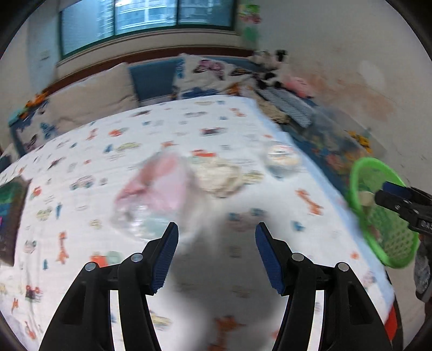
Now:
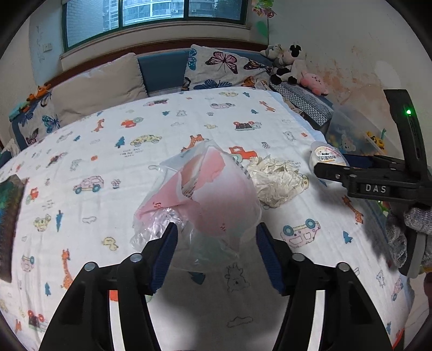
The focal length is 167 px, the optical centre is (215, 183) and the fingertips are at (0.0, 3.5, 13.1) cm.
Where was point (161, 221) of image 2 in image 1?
[129, 203]
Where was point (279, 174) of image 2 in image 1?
[220, 169]
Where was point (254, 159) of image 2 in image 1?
[209, 159]
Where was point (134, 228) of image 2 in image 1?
[113, 211]
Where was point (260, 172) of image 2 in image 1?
[206, 168]
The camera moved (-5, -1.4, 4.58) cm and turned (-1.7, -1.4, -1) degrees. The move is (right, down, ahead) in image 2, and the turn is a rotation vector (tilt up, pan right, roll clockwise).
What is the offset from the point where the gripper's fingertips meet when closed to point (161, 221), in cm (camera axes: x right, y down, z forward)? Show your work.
Match in image 1: (129, 203)
Lens distortion: too large to triangulate
Estimated depth ≈ 12.4 cm
Right of the camera ≈ -4.2 cm
Down from the camera ≈ 2.9 cm
Offset = (right, down, depth) - fingertips = (-4.2, 2.9, 12.4) - (0.0, 3.5, 13.1) = (-4.2, -0.6, -0.7) cm
Between the fingers? maybe
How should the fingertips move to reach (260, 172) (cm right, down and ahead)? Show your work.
Match in image 1: (206, 168)
Lens distortion: small
Without the rotation = (206, 168) rotated by (1.7, 1.4, 1) degrees = (210, 163)
Disparity in x = 210 - 260 = -50 px
Pixels from centre = 210 - 215 = -5 px
Depth = (focal length × move right - pixels from centre × move ahead) / disparity = (167 × (-5) - (-5) × 4.58) / (-50) = (-835 - (-22.9)) / (-50) = -812.1 / (-50) = 16.2 cm
Right of the camera ≈ 4.5 cm
Down from the camera ≈ -1.2 cm
Offset = (right, down, depth) - fingertips = (4.5, -1.2, 16.2) - (0.0, 3.5, 13.1) = (4.5, -4.7, 3.1) cm
Between the fingers? no
